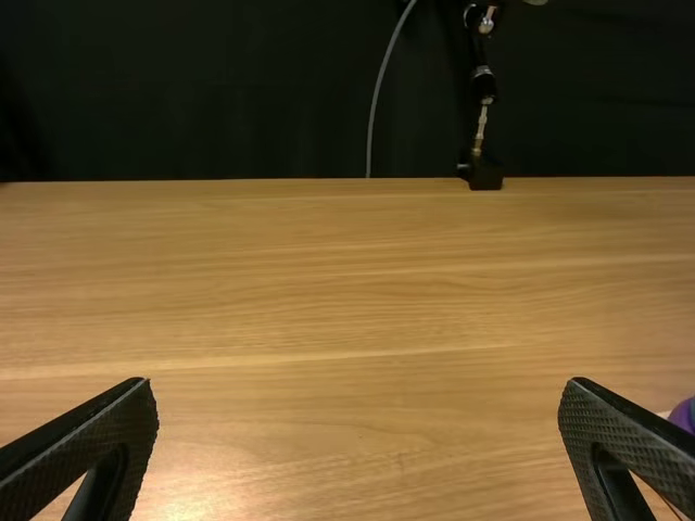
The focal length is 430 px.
Q1. Which one is more in the foreground, the spot at (548, 393) or the spot at (307, 204)?
A1. spot at (548, 393)

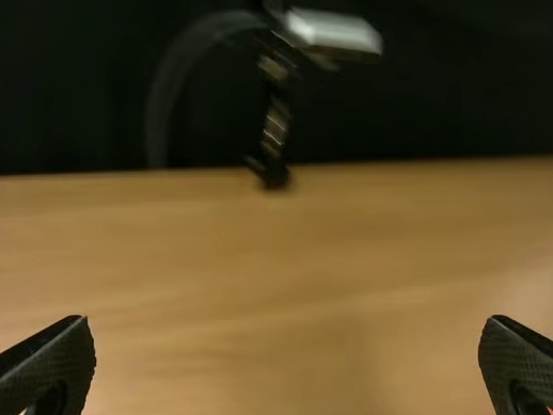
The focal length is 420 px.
Q2. Which one is more in the foreground, the spot at (68, 22) or the spot at (305, 228)?
A2. spot at (68, 22)

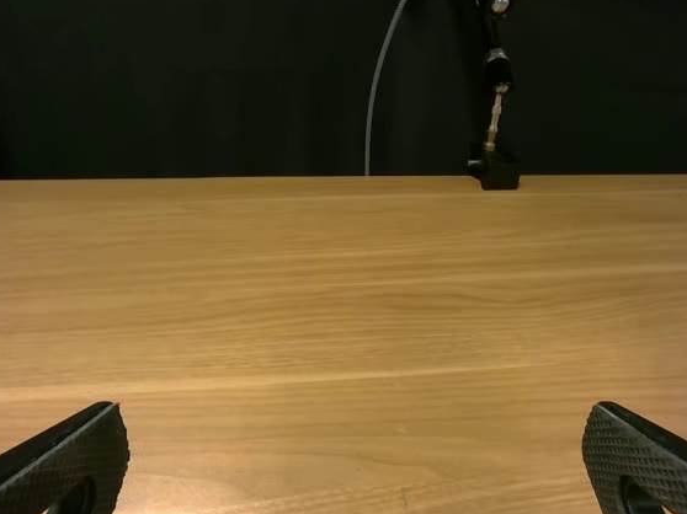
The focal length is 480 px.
Q3. Which one is more in the foreground, the spot at (365, 260) or the spot at (397, 47)?
A3. spot at (365, 260)

